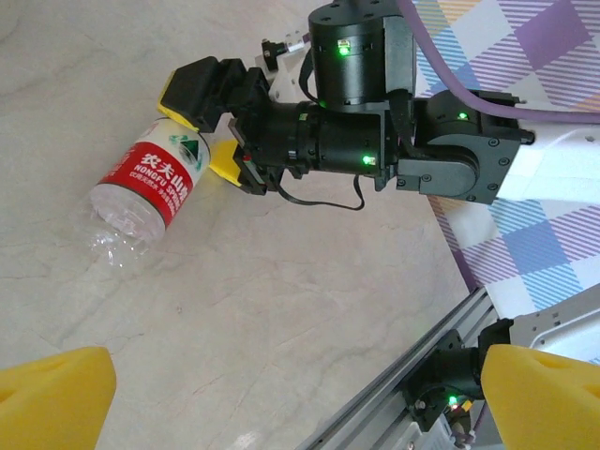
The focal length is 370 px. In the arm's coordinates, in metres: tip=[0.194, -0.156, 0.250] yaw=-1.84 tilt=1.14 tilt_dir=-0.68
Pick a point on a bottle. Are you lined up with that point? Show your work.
Bottle: at (124, 216)
Going straight down, the gripper lands at: (67, 412)
Offset right in the image ≈ -0.006 m (measured parallel to the ground, though from here the point appears right of the landing spot)
Offset up in the image ≈ 0.132 m
Image right, in the arm's axes = (cos(yaw), sin(yaw)) = (cos(-1.84), sin(-1.84)) = (-0.266, -0.964)
Image up, in the arm's axes = (-sin(yaw), cos(yaw)) = (0.964, -0.266)
Move = offset right × image right + offset up × image up = -0.006 × (-0.266, -0.964) + 0.132 × (0.964, -0.266) = (0.129, -0.029) m
New position = tip + move = (0.194, -0.156) + (0.129, -0.029) = (0.323, -0.185) m
Distance to move = √(0.129² + (-0.029)²) = 0.132 m
Lined up (within 0.02 m)? 0.132 ≥ 0.02, so no
